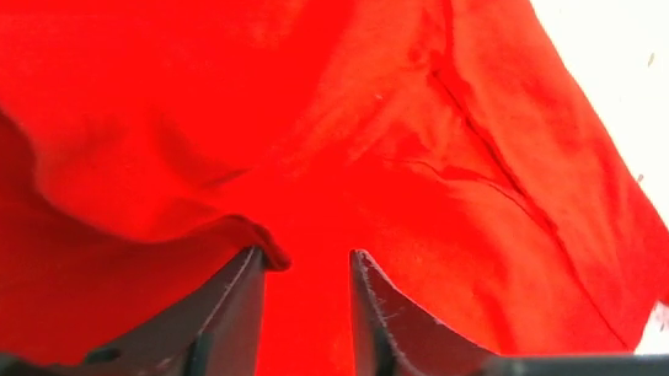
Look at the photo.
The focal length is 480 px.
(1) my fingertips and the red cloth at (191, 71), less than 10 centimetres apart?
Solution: yes
